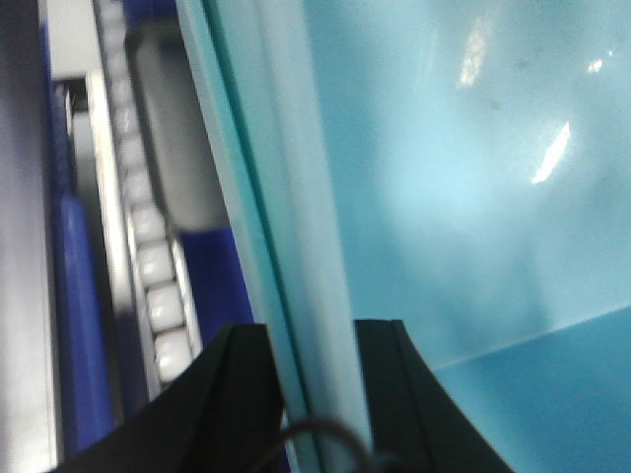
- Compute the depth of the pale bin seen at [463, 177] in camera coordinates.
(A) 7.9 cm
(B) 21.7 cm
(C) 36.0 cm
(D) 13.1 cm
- (B) 21.7 cm
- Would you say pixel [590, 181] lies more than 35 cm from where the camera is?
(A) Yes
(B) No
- (B) No
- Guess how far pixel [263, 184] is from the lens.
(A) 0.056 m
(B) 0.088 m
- (B) 0.088 m
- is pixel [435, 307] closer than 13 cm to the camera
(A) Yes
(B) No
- (B) No
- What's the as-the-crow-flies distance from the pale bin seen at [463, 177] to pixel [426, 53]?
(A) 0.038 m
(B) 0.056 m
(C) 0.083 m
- (B) 0.056 m
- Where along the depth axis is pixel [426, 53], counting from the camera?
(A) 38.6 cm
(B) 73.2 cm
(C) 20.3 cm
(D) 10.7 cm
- (C) 20.3 cm
